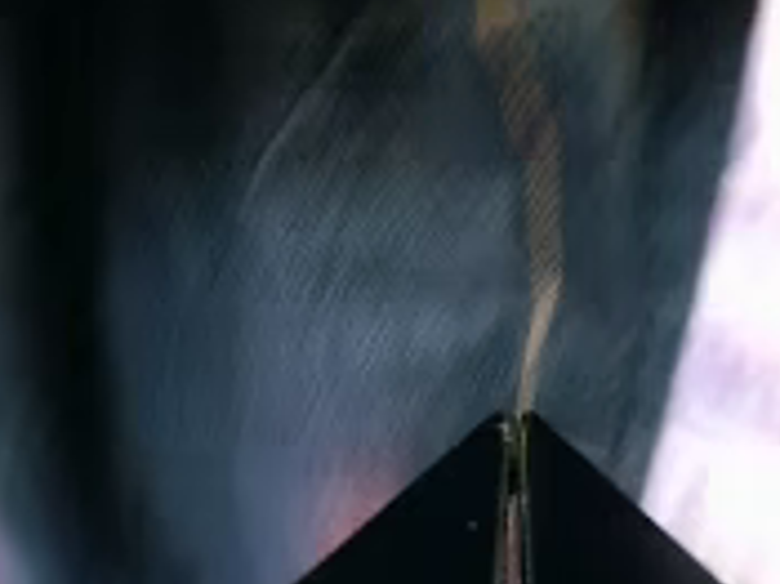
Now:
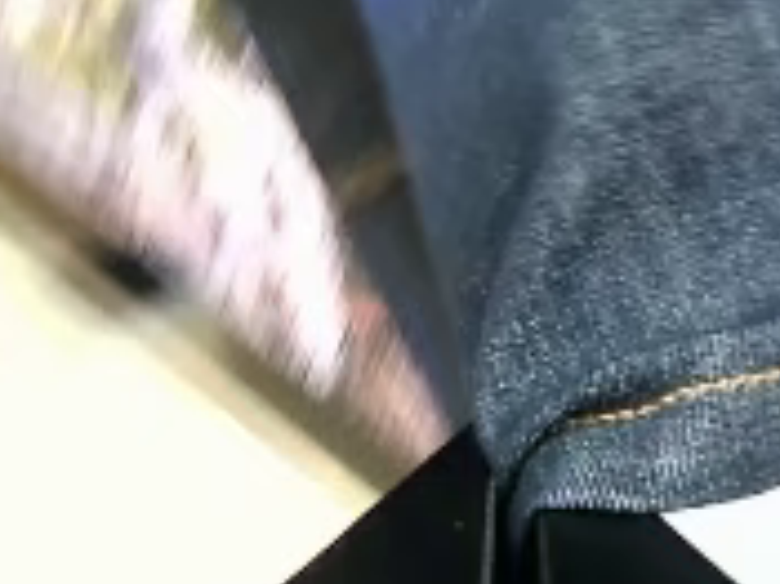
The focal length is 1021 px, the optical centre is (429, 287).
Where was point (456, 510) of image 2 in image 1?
on the gripper
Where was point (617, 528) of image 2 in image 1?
on the gripper
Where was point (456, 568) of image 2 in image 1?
on the gripper
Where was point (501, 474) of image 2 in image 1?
on the gripper
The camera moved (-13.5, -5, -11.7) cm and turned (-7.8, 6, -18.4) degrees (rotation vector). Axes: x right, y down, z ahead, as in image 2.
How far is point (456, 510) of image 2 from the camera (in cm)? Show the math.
Match in image 1: it moves with the camera, so can't triangulate
Estimated depth ≈ 12.6 cm
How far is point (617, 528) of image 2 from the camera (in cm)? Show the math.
Match in image 1: it moves with the camera, so can't triangulate
Estimated depth ≈ 12.1 cm
